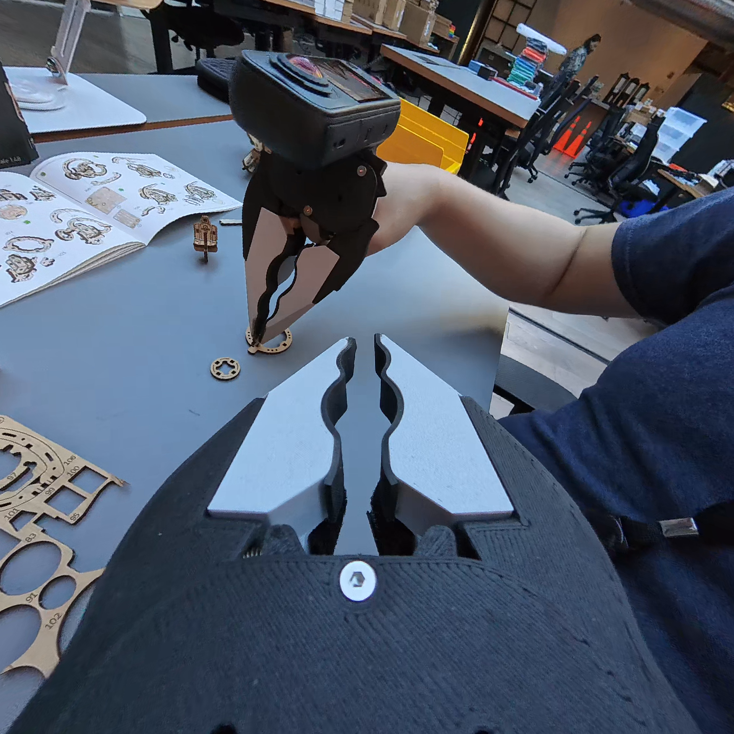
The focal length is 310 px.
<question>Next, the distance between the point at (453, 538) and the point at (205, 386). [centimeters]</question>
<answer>22.4 centimeters</answer>
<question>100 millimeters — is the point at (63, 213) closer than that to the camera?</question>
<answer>no</answer>
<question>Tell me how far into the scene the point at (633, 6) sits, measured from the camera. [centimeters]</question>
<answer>493.4 centimeters</answer>
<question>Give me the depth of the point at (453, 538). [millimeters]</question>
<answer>61 millimeters</answer>
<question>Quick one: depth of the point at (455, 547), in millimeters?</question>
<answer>60 millimeters</answer>
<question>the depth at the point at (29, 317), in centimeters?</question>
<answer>22.5 centimeters</answer>
